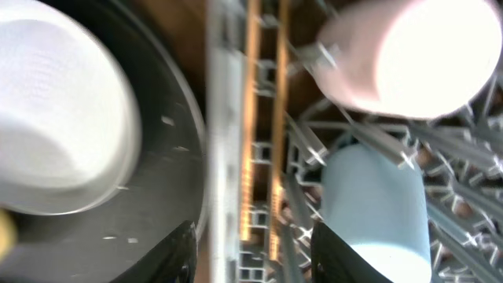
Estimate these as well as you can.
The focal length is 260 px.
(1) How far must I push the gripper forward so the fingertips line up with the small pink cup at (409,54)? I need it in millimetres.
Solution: 46 mm along the approach axis.
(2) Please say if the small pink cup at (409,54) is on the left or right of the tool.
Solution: Should be right.
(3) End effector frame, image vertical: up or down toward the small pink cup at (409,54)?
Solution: Up from the camera's view.
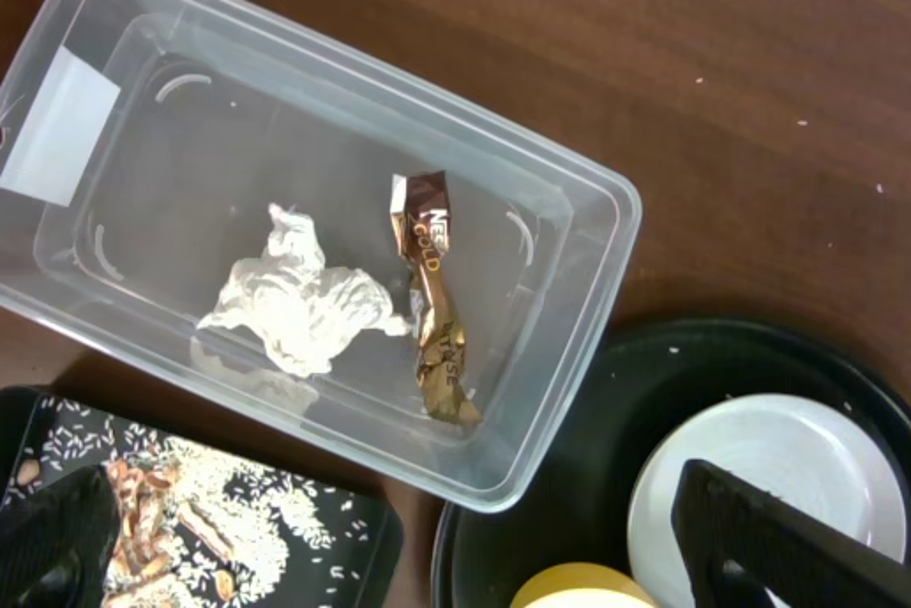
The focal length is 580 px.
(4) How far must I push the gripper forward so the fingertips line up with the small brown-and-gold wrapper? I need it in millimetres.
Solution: 248 mm along the approach axis.
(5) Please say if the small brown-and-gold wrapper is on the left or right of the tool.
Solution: Should be right.
